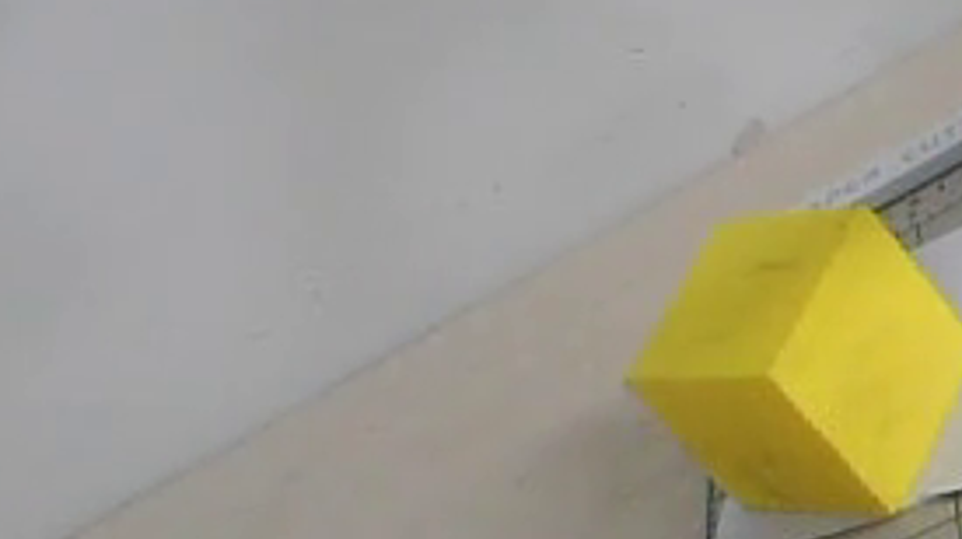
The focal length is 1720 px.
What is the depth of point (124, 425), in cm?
86.5
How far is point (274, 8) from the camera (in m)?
0.722
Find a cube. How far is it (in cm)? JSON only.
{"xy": [809, 362], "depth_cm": 44.2}
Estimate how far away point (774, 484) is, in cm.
47.9
